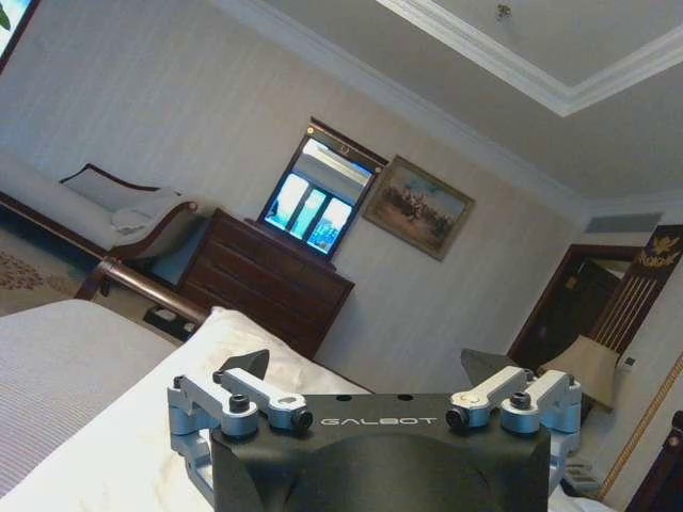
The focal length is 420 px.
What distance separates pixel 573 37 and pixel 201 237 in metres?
2.79

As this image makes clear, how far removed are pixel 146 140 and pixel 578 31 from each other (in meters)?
3.07

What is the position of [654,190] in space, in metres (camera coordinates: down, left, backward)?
(-0.491, -2.174, -2.899)

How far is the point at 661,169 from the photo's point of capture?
8.595 feet

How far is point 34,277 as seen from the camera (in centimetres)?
244.8

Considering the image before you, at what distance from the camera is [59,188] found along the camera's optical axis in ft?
9.81

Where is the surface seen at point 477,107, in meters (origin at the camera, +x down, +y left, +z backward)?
(-1.144, -1.004, -3.112)

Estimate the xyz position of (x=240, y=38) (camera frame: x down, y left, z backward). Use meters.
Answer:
(-1.804, 0.826, -3.394)

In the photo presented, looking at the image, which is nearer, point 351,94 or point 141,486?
point 141,486

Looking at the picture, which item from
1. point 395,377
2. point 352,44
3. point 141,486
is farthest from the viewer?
point 395,377

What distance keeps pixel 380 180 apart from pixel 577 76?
1.58 meters

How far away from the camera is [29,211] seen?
275.9 centimetres

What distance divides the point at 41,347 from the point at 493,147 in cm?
344.0

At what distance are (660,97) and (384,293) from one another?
224.6cm

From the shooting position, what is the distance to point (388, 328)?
11.901 feet

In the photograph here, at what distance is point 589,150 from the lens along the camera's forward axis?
113.04 inches

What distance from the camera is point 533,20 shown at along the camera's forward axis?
2.18m

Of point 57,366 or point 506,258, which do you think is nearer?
point 57,366

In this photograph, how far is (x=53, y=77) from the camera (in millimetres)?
3315

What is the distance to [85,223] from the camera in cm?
277.5

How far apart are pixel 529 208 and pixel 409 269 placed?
118.2cm

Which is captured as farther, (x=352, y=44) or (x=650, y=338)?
(x=352, y=44)

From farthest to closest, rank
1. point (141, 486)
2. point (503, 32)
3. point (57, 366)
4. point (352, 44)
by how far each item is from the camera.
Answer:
point (352, 44) → point (503, 32) → point (57, 366) → point (141, 486)
